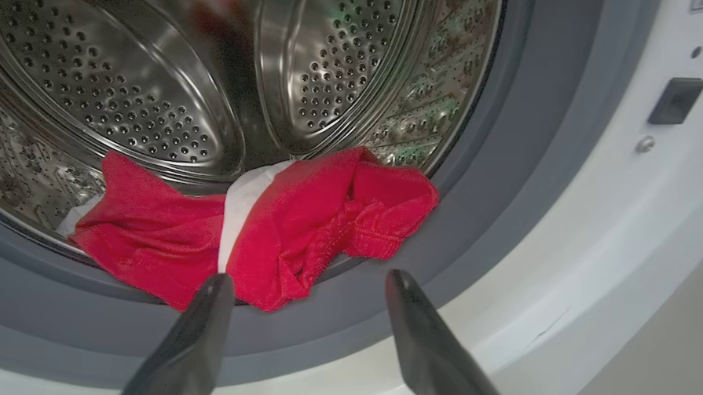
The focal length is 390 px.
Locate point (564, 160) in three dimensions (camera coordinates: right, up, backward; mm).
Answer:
(99, 17, -188)

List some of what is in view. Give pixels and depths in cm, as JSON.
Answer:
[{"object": "clothes", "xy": [305, 216], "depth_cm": 24.8}]

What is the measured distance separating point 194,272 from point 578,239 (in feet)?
0.750

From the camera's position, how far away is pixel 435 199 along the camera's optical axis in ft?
0.776

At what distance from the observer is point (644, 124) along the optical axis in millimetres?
190

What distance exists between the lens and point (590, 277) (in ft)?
0.795

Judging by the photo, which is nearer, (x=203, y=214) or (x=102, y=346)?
(x=102, y=346)

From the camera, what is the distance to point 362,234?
243mm

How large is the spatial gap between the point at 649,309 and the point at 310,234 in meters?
0.229

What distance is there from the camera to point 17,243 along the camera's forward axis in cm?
18.8

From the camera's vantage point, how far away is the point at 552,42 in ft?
0.602

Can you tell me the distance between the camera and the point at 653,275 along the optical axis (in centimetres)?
24.3

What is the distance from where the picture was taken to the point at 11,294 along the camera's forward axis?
165 millimetres

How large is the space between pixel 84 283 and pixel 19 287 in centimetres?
3.5

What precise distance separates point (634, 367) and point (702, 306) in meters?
0.068

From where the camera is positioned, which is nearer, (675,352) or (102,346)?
(102,346)

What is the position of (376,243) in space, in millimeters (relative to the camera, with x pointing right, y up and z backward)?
(16, -30, -241)
